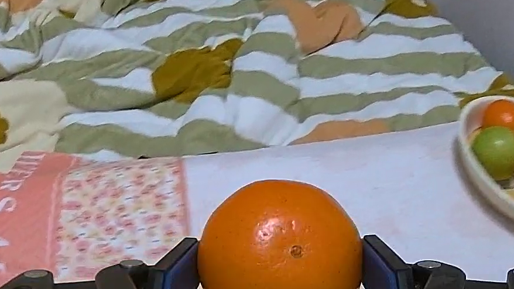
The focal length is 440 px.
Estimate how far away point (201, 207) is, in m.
0.351
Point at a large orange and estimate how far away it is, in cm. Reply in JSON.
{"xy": [277, 247], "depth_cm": 12.3}
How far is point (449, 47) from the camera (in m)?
0.974
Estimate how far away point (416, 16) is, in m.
1.100
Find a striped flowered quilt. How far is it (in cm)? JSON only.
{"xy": [112, 57], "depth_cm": 78.7}
